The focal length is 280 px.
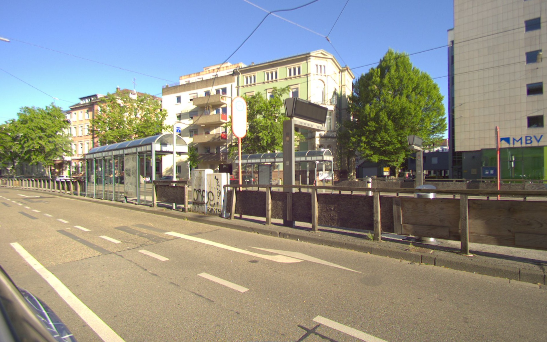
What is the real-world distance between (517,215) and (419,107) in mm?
27753

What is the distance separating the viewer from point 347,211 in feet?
19.6

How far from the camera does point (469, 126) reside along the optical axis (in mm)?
32813

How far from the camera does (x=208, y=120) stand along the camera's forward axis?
4115 cm

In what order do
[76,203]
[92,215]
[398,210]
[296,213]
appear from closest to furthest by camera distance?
[398,210]
[296,213]
[92,215]
[76,203]

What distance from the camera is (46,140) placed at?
53029 mm

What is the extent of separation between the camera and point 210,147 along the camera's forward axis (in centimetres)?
4284

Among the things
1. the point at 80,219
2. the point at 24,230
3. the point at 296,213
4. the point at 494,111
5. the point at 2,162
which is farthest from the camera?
the point at 2,162

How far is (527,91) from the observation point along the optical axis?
29699mm

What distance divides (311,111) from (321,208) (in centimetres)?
275

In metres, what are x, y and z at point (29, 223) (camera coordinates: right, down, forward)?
(-7.49, 1.62, 8.88)

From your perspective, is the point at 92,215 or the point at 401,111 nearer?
the point at 92,215

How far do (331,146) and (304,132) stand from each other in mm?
3760

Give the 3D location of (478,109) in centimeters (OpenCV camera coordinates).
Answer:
(2377, -665, 3236)

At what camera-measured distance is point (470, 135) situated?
32860 millimetres

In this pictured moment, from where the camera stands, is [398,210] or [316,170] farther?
[316,170]

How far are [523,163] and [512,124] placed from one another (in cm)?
625

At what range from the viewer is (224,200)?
8.73m

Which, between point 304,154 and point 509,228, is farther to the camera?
point 304,154

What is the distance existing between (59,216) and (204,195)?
5534mm

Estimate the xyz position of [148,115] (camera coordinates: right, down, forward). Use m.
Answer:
(-18.52, -8.10, 43.57)

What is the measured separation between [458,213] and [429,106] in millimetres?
31851

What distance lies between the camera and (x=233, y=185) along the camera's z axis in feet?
27.4
